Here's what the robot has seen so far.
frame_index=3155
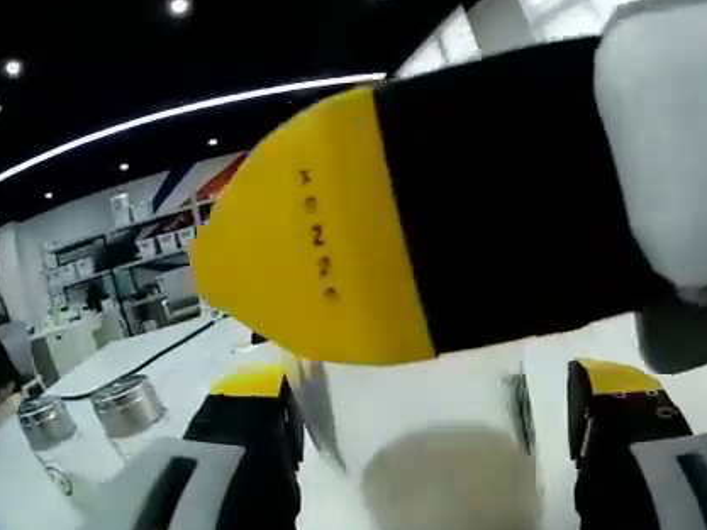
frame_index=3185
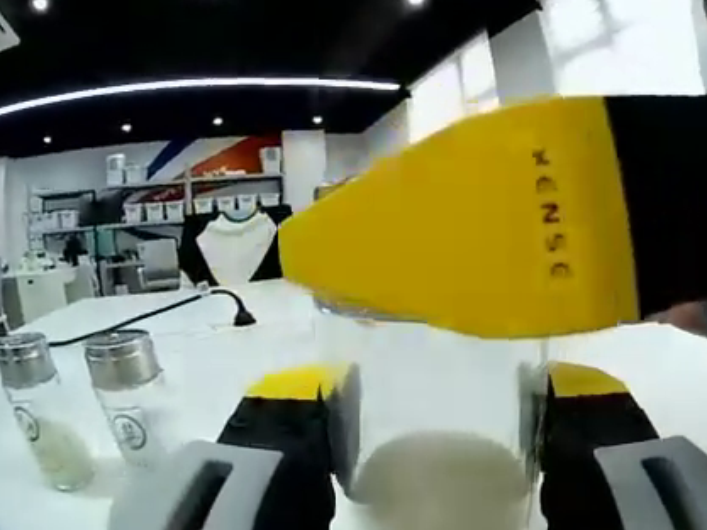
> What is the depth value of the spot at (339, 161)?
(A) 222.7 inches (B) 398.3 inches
(A)
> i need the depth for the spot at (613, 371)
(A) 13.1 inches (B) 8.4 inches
(B)
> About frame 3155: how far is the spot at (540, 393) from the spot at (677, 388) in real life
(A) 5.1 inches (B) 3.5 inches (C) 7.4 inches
(B)
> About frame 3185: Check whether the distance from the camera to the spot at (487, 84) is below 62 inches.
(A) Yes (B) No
(B)
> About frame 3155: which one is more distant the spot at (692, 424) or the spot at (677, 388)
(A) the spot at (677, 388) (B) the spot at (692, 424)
(A)
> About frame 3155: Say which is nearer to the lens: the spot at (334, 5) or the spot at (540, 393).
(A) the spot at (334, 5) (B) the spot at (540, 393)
(B)
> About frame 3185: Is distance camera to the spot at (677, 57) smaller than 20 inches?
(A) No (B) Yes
(A)
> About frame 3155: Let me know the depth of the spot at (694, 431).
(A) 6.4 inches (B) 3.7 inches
(B)
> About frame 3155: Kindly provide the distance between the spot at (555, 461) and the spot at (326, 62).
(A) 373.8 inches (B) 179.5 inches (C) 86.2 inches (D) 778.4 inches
(B)
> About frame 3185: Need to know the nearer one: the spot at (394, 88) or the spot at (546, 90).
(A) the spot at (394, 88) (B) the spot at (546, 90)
(B)
